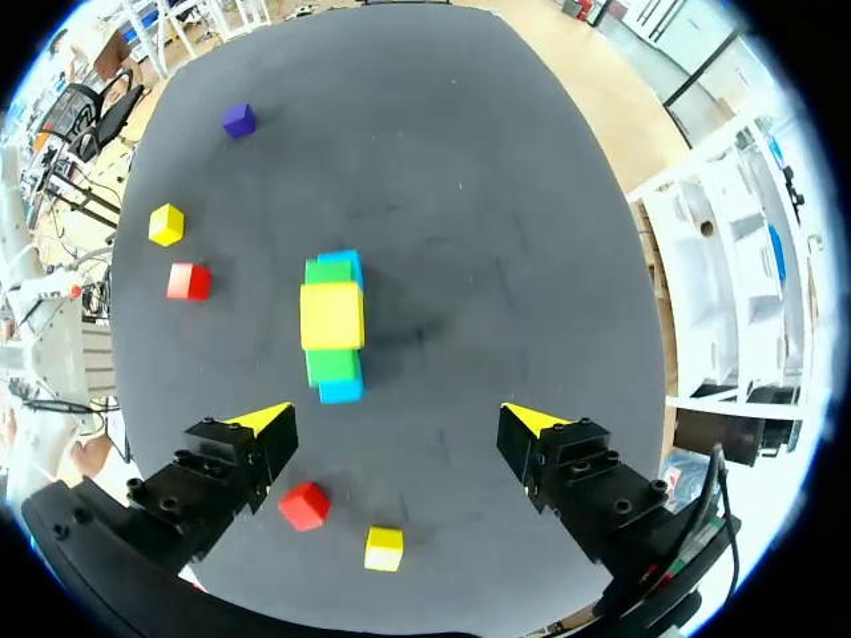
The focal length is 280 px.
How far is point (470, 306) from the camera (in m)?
0.229
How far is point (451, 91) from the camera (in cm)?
25.5
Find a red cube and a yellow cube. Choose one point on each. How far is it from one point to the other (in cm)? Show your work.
Red cube: at (190, 278), depth ≈ 19.0 cm
Yellow cube: at (333, 306), depth ≈ 13.5 cm
Difference in the image plane ≈ 15.4 cm
Depth difference = 19.0 - 13.5 = 5.5 cm
Total distance = √(difference in the image plane² + depth difference²) = √(15.4² + 5.5²) = 16.4 cm
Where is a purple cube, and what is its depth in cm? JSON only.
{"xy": [241, 122], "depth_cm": 21.6}
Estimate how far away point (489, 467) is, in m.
0.214
